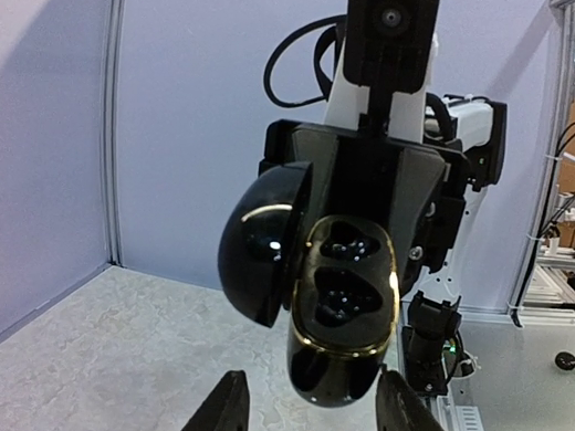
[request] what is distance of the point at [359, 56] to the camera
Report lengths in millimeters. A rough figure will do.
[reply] about 141 mm
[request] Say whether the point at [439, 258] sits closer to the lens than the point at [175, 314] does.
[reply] yes
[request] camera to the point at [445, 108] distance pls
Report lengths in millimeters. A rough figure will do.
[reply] about 273 mm
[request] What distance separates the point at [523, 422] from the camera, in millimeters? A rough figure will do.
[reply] about 455 mm
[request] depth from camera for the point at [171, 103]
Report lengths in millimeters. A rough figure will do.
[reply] about 815 mm
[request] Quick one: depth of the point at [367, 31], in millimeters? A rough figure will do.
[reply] about 133 mm
